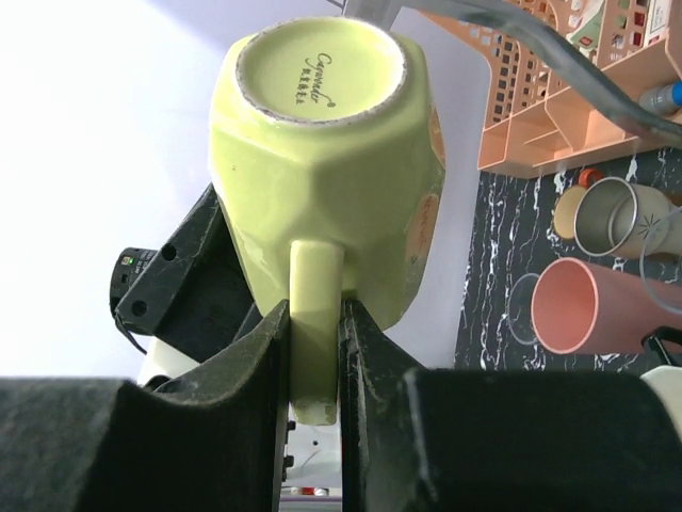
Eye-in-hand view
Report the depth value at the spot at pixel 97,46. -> about 76.0cm
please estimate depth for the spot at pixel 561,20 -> about 51.7cm
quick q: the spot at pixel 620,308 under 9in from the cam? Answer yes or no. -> no
